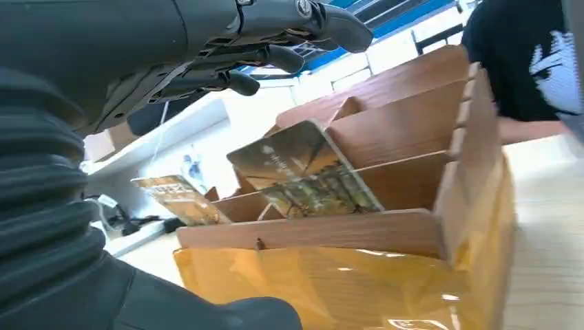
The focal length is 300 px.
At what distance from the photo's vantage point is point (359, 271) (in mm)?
128

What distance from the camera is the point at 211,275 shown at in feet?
0.657

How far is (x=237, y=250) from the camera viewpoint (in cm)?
17.7

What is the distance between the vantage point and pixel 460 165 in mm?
124

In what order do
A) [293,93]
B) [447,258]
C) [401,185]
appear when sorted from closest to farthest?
1. [447,258]
2. [401,185]
3. [293,93]

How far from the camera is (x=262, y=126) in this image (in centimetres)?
62.5

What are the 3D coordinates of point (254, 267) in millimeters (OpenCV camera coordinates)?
(-26, 56, 170)

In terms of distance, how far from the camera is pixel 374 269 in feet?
0.406

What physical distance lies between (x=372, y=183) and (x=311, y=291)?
2.47 inches

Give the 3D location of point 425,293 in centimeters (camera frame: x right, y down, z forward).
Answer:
(4.8, 4.7, 11.3)

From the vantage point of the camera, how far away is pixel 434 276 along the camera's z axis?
0.110 m

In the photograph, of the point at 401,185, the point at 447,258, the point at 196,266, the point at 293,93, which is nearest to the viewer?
the point at 447,258

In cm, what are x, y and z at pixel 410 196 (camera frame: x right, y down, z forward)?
(5.5, 1.3, 14.6)

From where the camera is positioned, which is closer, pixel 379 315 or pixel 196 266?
pixel 379 315

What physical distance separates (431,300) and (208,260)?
0.463ft

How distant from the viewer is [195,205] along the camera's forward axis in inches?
7.26

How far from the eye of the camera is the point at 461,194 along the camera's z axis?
12.2 centimetres

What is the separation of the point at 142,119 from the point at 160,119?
68mm

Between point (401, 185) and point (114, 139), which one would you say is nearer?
point (401, 185)

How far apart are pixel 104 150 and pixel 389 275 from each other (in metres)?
0.933

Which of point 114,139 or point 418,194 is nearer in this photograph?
point 418,194

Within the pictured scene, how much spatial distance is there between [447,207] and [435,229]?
1.1 cm

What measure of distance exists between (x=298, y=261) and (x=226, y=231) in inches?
2.15
